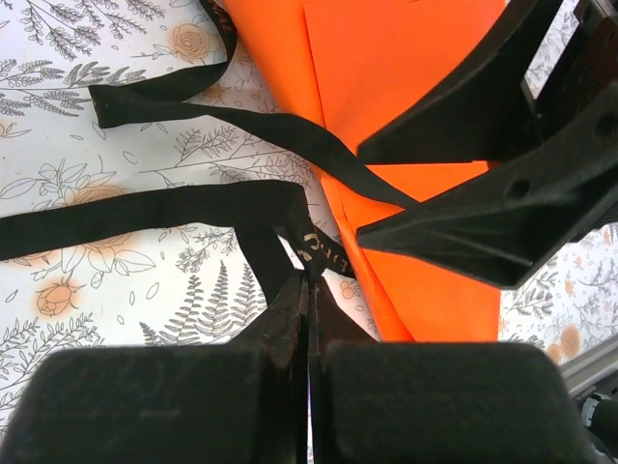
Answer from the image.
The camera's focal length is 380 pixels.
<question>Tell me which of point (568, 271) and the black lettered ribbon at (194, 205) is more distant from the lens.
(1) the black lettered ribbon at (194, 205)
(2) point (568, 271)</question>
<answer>(2)</answer>
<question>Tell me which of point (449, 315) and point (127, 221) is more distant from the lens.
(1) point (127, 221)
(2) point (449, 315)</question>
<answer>(2)</answer>
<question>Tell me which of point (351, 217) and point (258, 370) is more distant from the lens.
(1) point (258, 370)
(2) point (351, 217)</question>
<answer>(2)</answer>
